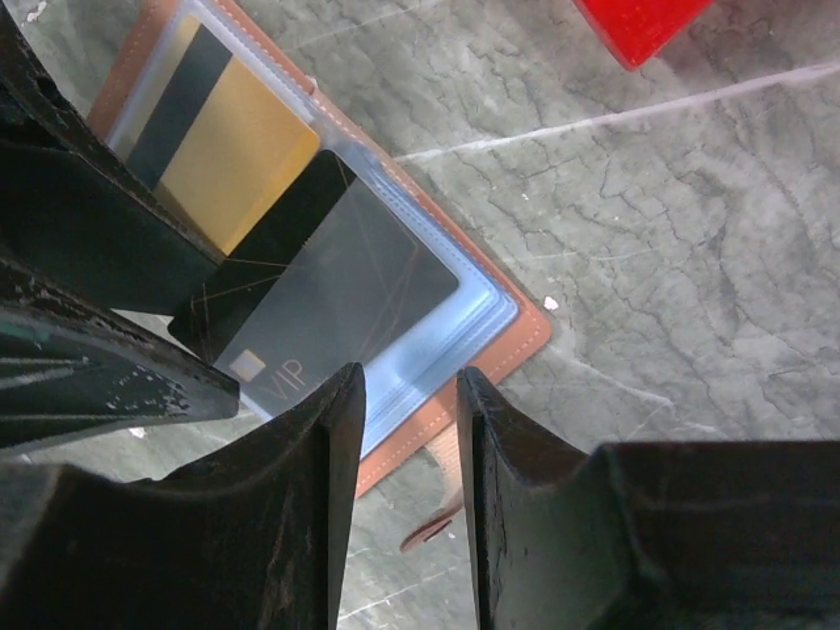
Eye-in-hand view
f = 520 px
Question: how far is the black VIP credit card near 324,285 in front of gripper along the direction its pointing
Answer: 1.1 inches from the fingertips.

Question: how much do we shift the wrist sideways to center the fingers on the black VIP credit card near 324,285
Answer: From here, 1.2 inches to the left.

